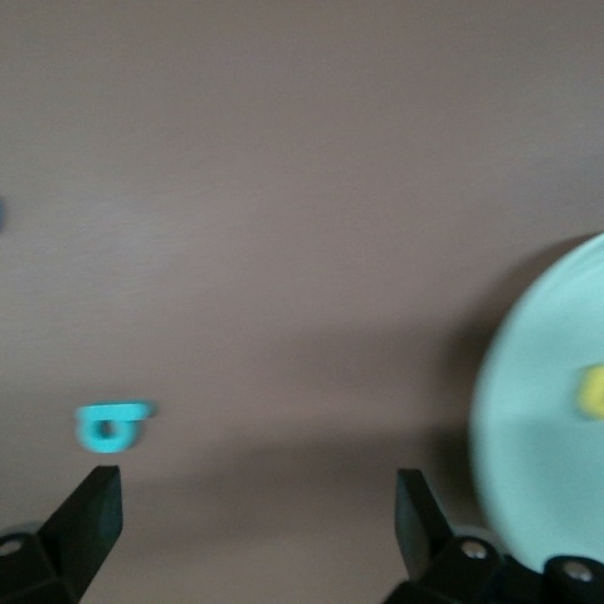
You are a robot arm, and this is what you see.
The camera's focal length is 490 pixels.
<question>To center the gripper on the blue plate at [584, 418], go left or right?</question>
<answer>right</answer>
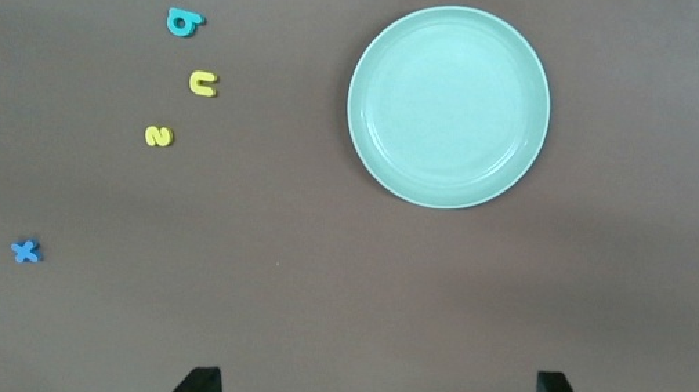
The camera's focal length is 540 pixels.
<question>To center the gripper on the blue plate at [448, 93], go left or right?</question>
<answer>right</answer>
